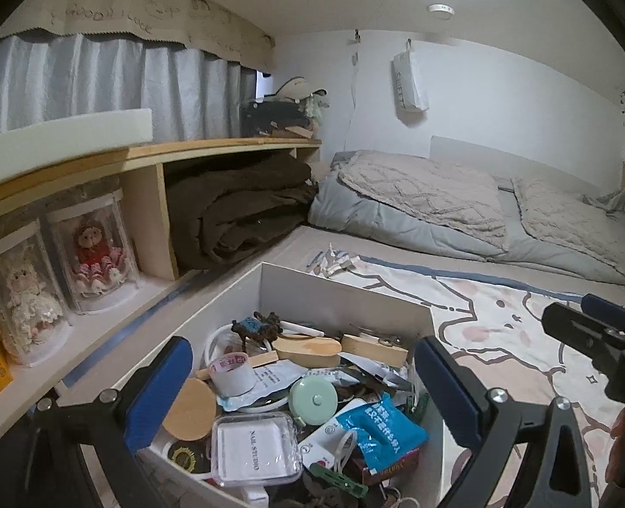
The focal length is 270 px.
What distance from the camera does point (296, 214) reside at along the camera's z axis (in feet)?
2.86

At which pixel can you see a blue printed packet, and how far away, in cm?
(384, 432), 17.7 cm

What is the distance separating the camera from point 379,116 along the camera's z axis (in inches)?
45.73

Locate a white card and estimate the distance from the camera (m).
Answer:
(256,447), 0.179 m

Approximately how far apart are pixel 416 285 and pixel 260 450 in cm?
51.4

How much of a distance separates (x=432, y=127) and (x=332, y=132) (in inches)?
20.06

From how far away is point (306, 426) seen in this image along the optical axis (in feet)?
0.67

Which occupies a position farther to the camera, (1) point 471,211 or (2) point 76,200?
(1) point 471,211

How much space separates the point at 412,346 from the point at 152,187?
528mm

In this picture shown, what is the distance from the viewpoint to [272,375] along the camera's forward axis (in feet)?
0.83

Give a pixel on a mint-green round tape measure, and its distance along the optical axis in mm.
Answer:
[313, 401], 217 mm

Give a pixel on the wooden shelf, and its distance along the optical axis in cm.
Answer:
[217,148], 56.4 cm

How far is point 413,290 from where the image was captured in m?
0.58

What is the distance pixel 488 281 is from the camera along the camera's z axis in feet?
1.95

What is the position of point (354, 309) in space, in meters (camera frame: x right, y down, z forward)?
(0.061, 0.080, 0.381)

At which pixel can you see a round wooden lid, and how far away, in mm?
(191, 408), 202 mm

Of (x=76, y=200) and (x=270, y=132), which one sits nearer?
(x=76, y=200)

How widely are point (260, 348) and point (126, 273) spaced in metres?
0.35

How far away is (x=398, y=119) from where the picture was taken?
44.80 inches

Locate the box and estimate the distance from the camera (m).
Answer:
(338,299), 0.383 m

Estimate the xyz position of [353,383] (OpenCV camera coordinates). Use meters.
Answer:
(0.043, 0.133, 0.251)

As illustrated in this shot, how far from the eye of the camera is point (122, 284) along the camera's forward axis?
437 millimetres
